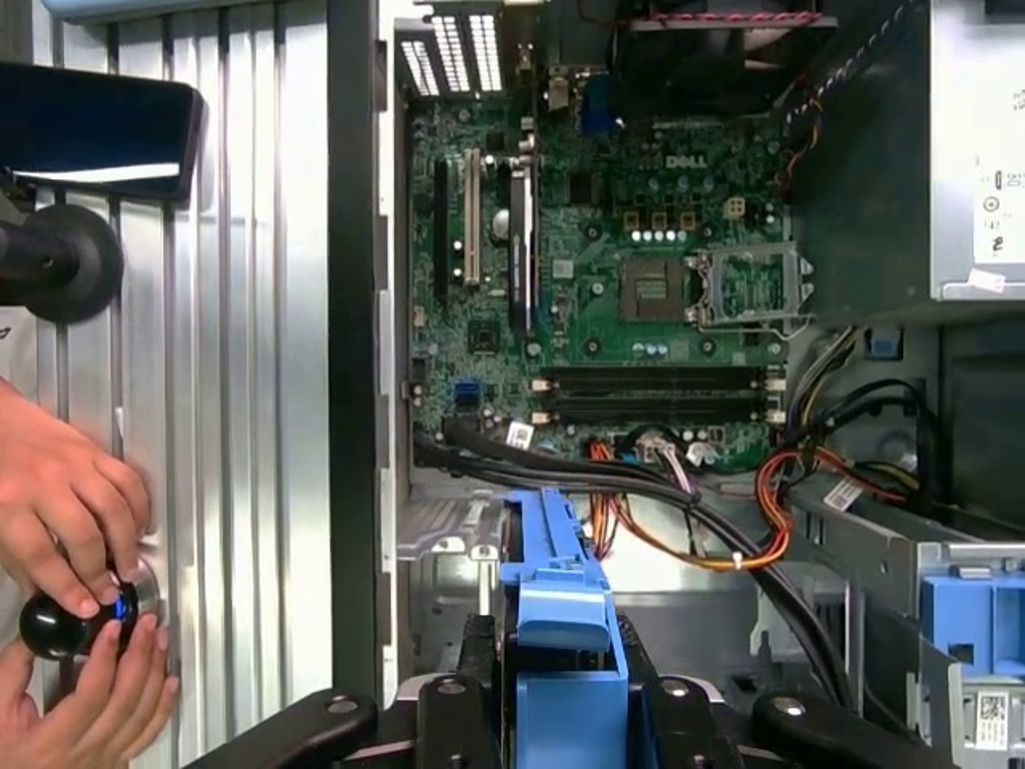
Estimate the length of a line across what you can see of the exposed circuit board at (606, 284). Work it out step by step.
Real size ≈ 24.7 cm
Edge pixels: (413, 269), (802, 300)
Apparent size = sqrt((802 - 413)^2 + (300 - 269)^2) = 390 px
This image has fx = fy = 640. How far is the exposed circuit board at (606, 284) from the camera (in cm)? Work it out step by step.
Depth = focal length * real size / apparent size = 640 * 24.7 / 390 = 40.5 cm
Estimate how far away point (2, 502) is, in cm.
38.0
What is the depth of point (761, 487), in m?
0.382
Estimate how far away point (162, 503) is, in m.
0.447
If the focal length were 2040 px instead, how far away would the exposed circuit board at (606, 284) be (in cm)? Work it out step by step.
Depth = focal length * real size / apparent size = 2040 * 24.7 / 390 = 129.2 cm
